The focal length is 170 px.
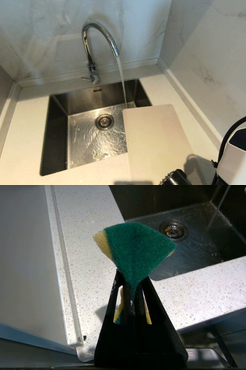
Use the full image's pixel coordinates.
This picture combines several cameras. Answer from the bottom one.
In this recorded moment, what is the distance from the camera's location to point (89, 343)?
0.707ft

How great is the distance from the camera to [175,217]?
61.3 cm

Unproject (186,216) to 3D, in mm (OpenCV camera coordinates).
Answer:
(228, -221, 619)

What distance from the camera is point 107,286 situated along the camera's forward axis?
0.250 m

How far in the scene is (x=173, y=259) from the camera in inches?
20.75

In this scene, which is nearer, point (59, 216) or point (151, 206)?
point (59, 216)

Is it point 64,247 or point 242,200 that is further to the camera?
point 242,200

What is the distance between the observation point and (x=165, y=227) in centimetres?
58.8

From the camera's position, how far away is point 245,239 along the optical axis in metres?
0.612

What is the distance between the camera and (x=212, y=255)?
555 mm

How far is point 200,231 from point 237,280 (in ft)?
1.184

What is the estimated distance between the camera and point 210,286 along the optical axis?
27.5 cm

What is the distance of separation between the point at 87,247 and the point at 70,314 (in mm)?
112

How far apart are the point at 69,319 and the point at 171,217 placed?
527 mm

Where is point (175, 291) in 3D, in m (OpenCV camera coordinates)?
(0.084, 0.023, 0.268)

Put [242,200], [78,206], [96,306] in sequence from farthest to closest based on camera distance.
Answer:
1. [242,200]
2. [78,206]
3. [96,306]

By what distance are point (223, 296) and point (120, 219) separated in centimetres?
22.5

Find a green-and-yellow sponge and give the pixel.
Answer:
(135,249)
